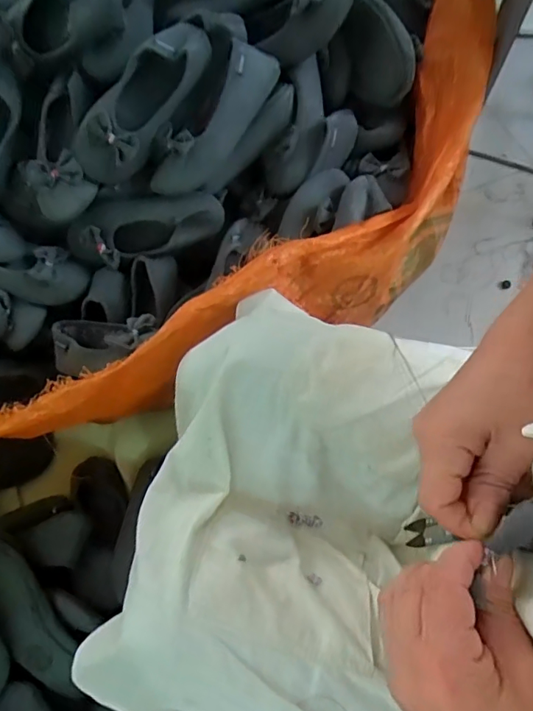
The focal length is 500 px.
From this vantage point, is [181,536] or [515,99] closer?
[181,536]

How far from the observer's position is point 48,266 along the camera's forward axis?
0.774 meters

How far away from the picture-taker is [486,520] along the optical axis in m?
0.289

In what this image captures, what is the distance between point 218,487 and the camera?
0.480m

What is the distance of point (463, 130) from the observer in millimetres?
675

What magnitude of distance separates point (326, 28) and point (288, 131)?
5.84 inches

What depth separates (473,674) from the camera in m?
0.230

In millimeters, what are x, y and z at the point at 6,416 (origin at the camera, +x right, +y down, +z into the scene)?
(-306, 73, 592)

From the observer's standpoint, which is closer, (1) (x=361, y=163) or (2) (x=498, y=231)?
(1) (x=361, y=163)

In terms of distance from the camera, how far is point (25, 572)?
0.672m

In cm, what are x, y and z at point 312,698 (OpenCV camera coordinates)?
(3.3, 24.8, 36.3)

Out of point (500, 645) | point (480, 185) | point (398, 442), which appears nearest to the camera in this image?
point (500, 645)

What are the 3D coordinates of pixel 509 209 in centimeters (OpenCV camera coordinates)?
(51.8, -31.2, 107.2)

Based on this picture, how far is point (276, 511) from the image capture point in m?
0.483

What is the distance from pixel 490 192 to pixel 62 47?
85.5 centimetres

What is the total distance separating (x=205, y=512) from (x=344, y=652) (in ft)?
0.548

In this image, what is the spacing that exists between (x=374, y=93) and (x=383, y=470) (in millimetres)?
604

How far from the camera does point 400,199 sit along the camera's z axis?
0.740m

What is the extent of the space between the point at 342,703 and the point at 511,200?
3.406 ft

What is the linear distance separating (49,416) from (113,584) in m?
0.314

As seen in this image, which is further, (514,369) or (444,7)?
(444,7)

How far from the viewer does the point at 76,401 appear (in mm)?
564

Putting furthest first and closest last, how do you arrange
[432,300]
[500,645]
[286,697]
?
1. [432,300]
2. [286,697]
3. [500,645]
